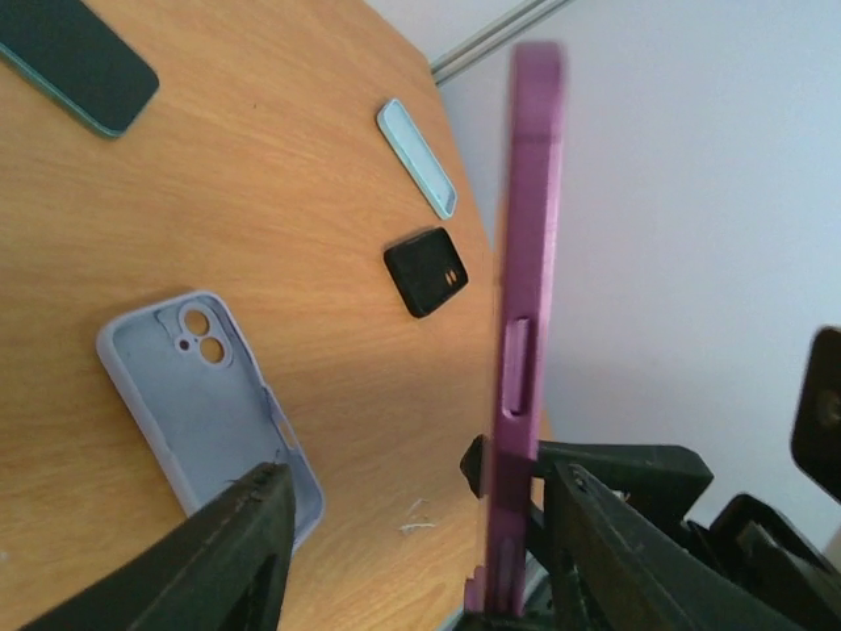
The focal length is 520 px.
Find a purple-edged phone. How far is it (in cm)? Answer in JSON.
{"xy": [494, 592], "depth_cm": 9.6}
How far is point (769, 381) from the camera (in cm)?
61.8
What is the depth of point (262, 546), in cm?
8.4
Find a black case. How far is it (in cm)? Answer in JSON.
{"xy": [427, 270], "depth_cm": 55.0}
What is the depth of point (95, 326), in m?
0.243
